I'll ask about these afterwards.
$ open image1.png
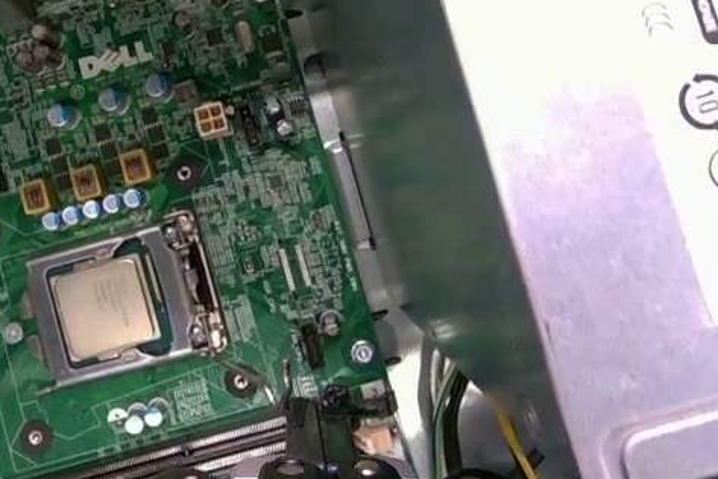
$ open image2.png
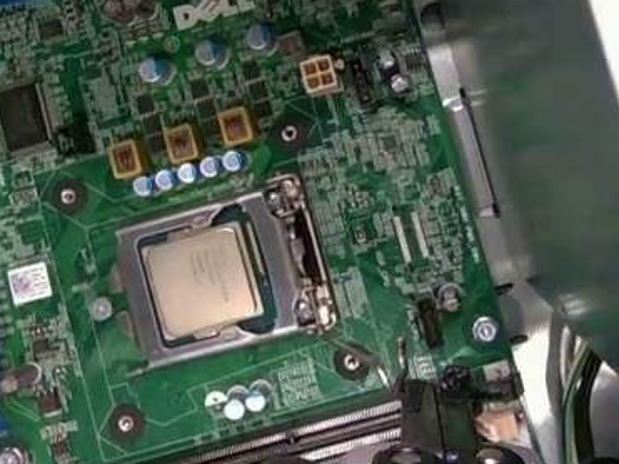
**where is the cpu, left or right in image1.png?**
left

